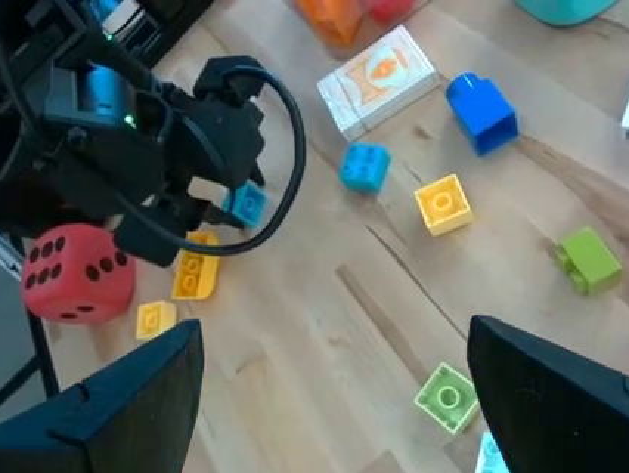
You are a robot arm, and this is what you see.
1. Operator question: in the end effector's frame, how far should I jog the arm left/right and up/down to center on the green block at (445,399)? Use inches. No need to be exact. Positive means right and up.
3, -5
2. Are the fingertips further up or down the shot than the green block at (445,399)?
up
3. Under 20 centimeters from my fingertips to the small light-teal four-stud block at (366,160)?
no
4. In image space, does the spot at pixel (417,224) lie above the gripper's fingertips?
yes
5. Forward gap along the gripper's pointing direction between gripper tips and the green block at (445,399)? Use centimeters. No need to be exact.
16
